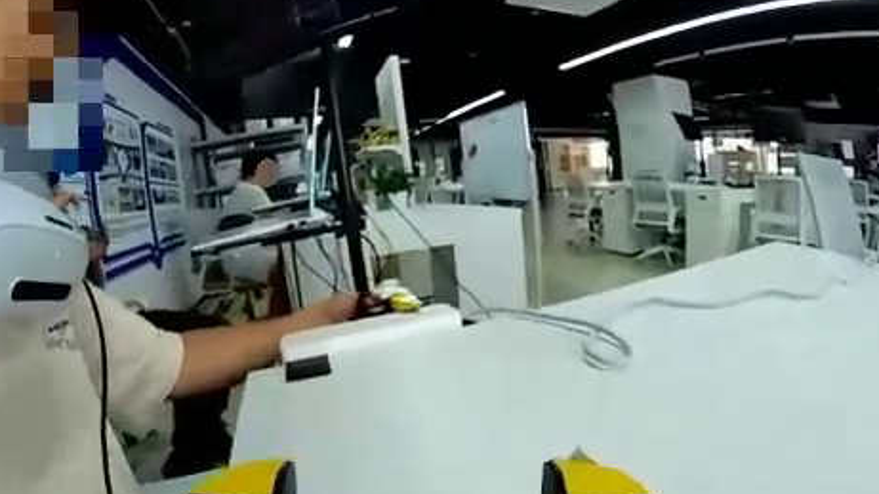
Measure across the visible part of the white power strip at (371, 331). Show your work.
True size: about 22.5 cm
Endpoints: (281, 350), (458, 314)
Size in pixels = sqrt((458 - 281)^2 + (350 - 314)^2) = 181 px
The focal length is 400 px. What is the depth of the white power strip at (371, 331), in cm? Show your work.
Depth = focal length * true size / size in pixels = 400 * 22.5 / 181 = 49.7 cm
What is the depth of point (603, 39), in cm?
383.2
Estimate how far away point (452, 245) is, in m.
1.96
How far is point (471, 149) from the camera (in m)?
2.84
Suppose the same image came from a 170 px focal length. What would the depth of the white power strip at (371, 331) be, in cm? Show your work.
Depth = focal length * true size / size in pixels = 170 * 22.5 / 181 = 21.1 cm
